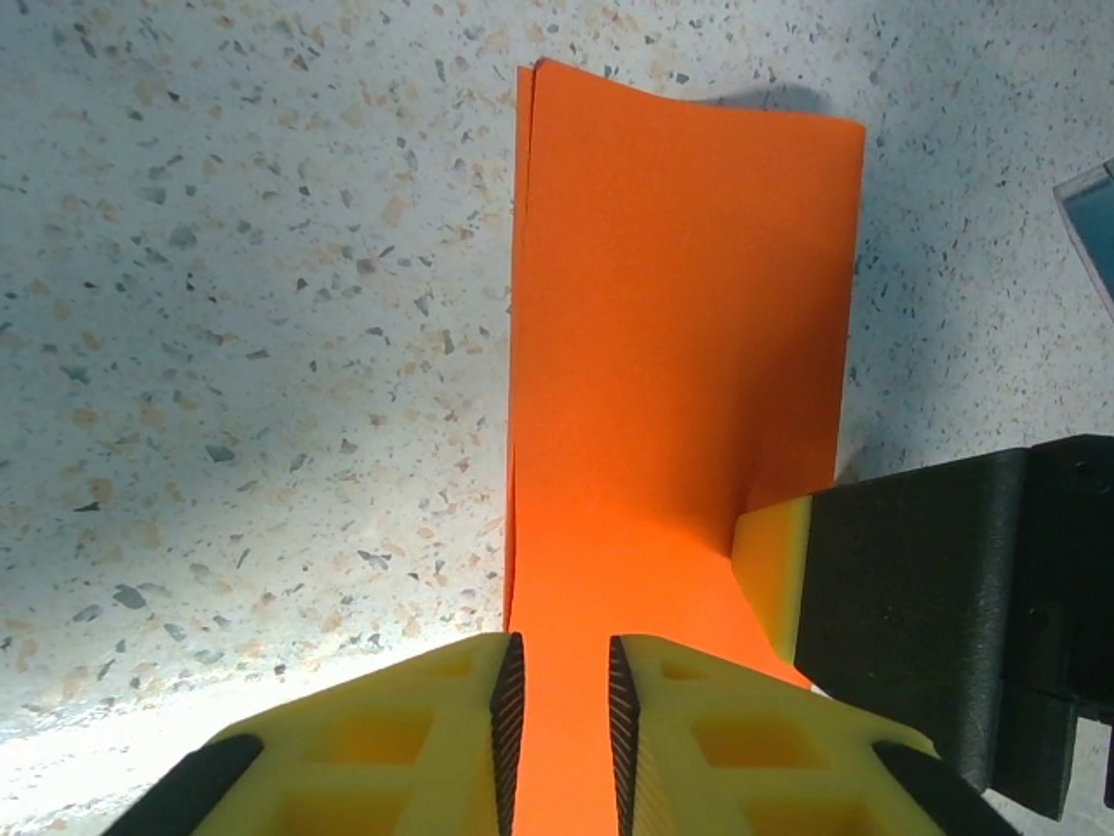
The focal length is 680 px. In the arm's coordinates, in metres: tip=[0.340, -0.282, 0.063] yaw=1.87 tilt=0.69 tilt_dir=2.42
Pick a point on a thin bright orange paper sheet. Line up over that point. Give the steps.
Thin bright orange paper sheet: at (686, 230)
Going straight down, the gripper lands at: (419, 559)
Error right in the picture ~ 0.064 m
Error up in the picture ~ 0.067 m
Picture right, in the arm's axes = (cos(yaw), sin(yaw)) = (cos(1.87), sin(1.87)) = (-0.295, 0.956)
Picture up, in the arm's axes = (-sin(yaw), cos(yaw)) = (-0.956, -0.295)
Move = error right * picture right + error up * picture up = 0.064 * (-0.295, 0.956) + 0.067 * (-0.956, -0.295) = (-0.083, 0.041) m
New position = tip + move = (0.340, -0.282) + (-0.083, 0.041) = (0.257, -0.241) m
Length of the move = sqrt((-0.083)**2 + 0.041**2) = 0.093 m
Lined up to begin with (within 0.02 m)? 0.093 >= 0.02, so no
